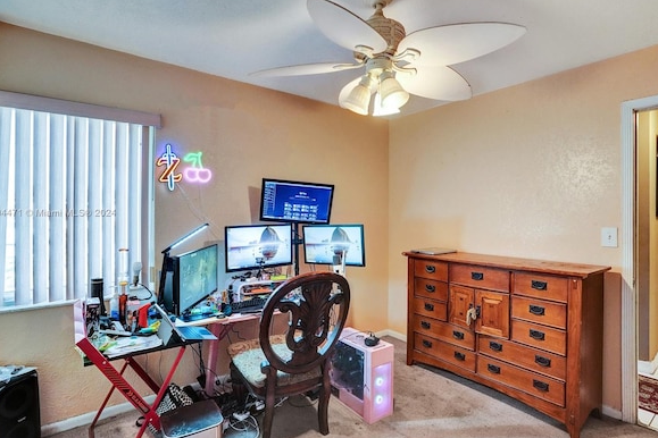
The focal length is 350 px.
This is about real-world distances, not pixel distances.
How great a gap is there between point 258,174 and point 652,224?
342 cm

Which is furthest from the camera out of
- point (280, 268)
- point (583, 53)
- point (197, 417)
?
point (280, 268)

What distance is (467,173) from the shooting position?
3.18m

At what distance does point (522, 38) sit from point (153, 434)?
3.21 m

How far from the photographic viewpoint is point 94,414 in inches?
90.7

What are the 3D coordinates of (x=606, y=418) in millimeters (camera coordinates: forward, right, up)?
(2335, 1839, -1322)

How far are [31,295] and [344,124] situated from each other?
9.12 ft

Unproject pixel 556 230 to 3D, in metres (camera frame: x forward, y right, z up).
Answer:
(2.61, 1.70, -0.09)

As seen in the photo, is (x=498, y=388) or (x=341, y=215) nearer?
(x=498, y=388)

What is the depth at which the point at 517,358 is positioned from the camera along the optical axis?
239 centimetres

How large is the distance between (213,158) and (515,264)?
7.72 ft

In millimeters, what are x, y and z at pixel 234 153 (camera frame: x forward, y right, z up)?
(2876, -768, 533)

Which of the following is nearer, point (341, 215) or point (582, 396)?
point (582, 396)

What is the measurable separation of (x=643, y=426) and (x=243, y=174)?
326 cm

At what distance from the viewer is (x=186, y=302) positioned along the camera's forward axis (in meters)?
2.17

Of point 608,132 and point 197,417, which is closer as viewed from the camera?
point 197,417

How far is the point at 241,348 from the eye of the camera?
240 cm

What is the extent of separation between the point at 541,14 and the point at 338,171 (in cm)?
206

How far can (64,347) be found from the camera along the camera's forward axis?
2221 millimetres

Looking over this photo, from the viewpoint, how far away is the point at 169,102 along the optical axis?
2.58m

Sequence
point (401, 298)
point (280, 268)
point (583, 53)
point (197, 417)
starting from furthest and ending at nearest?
point (401, 298) → point (280, 268) → point (583, 53) → point (197, 417)

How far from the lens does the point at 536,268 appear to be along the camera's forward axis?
226 centimetres

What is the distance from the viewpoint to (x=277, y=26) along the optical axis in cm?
198
